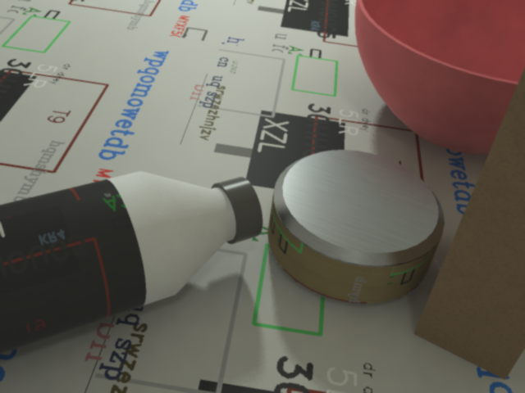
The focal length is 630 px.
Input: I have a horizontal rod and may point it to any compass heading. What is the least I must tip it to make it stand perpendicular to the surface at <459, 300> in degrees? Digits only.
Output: 0
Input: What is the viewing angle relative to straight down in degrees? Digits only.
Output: 50
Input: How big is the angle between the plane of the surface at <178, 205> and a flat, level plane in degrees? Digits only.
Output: 35
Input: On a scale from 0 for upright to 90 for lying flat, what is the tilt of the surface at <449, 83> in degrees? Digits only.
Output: 4
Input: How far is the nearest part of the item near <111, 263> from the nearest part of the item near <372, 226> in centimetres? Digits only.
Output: 0.9
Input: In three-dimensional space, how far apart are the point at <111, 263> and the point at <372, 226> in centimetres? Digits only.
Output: 12.0
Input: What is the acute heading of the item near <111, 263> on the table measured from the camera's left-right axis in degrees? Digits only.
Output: 29
